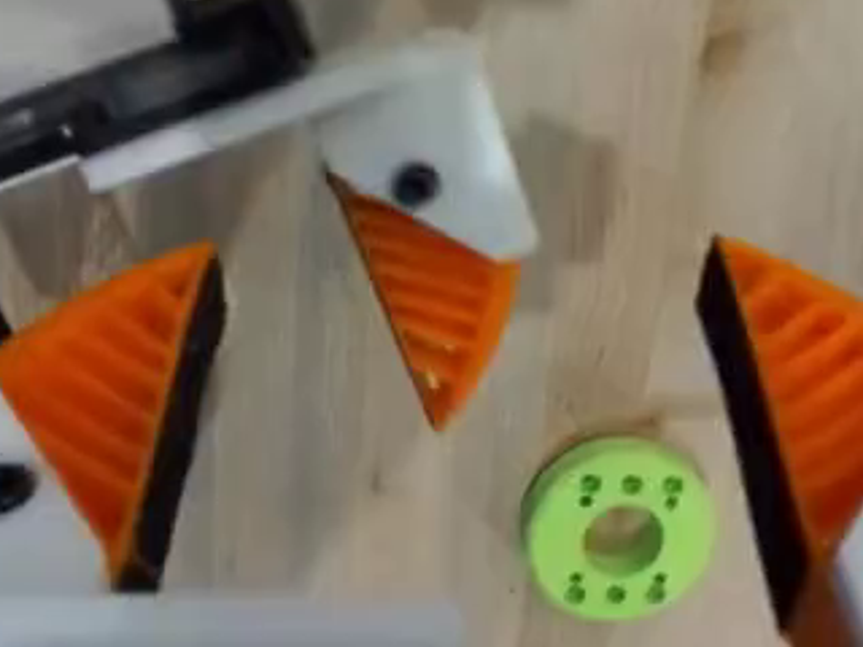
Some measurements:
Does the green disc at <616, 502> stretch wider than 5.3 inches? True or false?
false
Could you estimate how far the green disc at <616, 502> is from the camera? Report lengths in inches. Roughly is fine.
Somewhere near 17 inches.
